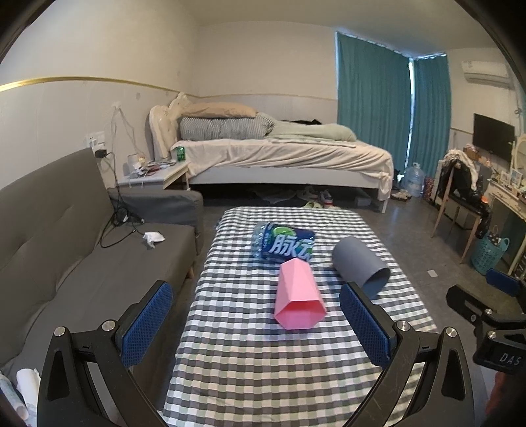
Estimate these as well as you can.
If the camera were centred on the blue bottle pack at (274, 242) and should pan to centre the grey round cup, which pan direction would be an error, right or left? left
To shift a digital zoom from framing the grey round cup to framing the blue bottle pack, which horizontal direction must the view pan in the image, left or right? left
